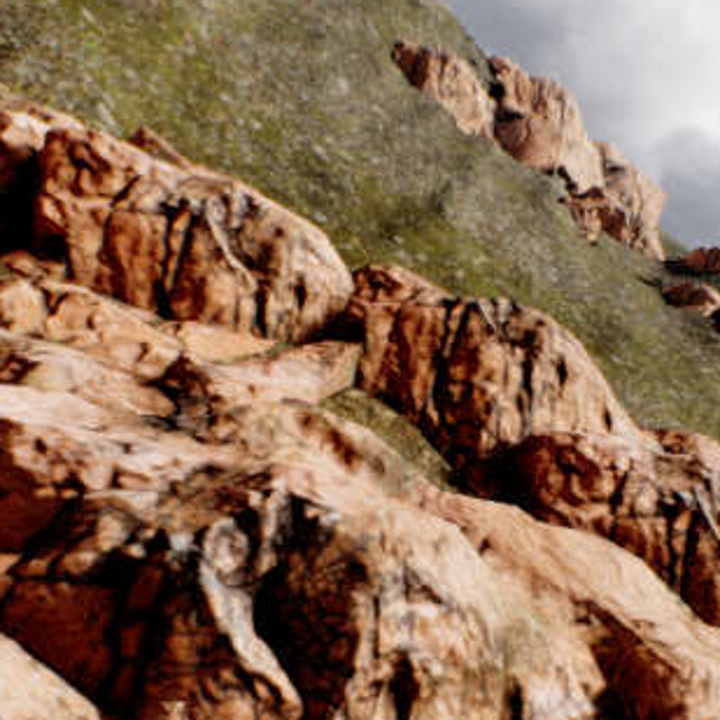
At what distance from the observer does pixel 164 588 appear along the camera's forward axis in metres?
19.0

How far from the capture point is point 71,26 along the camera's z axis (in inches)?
2562

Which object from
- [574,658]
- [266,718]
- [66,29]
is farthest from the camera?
[66,29]

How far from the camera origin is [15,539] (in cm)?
2101

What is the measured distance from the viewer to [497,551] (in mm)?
30681

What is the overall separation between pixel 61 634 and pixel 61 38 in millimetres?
55161

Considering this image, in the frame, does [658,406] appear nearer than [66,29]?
Yes

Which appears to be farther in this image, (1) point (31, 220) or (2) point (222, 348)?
(1) point (31, 220)

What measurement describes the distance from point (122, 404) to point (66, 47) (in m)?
40.1

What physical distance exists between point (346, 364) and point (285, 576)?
23052mm

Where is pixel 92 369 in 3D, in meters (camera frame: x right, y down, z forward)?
(-10.86, 0.68, 33.54)

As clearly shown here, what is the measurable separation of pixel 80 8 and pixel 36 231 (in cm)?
3325

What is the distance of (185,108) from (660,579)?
5516 cm

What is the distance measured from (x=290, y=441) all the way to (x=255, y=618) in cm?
1247

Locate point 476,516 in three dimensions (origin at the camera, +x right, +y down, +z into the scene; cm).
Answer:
(538, 716, 3296)

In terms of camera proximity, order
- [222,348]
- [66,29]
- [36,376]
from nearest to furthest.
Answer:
[36,376], [222,348], [66,29]

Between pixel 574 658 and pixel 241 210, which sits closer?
pixel 574 658

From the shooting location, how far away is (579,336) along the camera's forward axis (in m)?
63.1

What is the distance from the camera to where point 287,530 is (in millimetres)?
20932

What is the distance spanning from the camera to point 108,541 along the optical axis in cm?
2006

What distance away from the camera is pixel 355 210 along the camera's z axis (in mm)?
67172

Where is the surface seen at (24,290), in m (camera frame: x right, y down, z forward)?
(-14.82, -2.79, 37.57)

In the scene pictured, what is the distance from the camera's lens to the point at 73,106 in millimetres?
58268
